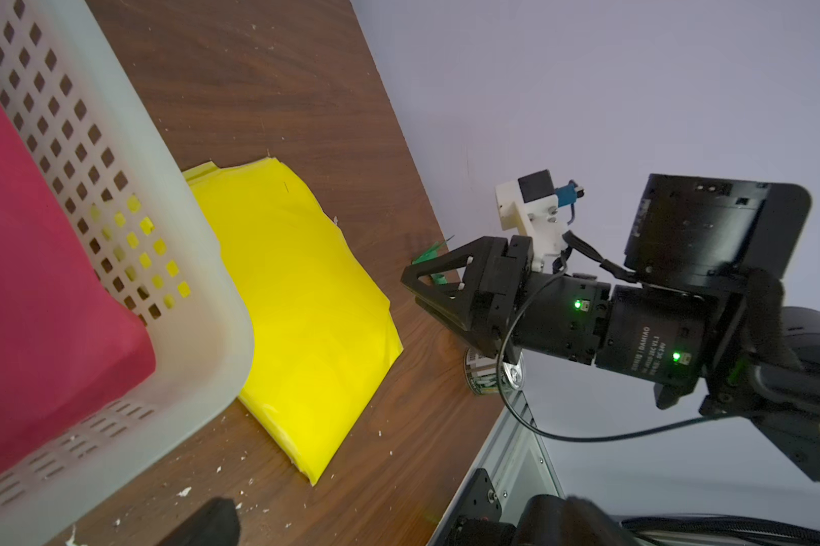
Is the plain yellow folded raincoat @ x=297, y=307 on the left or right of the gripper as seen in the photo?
left
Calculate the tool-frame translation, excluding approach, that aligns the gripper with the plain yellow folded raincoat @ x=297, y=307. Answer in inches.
left by 3.4 inches / down by 2.0 inches
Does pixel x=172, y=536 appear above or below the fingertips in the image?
below
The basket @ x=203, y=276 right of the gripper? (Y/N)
N
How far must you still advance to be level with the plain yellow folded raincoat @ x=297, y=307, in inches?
8.2 inches
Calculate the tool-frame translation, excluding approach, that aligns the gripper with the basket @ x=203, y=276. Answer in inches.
left by 3.4 inches / up by 1.1 inches
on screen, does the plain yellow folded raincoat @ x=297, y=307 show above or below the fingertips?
above
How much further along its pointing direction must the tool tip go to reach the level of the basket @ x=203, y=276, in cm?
8.2 centimeters
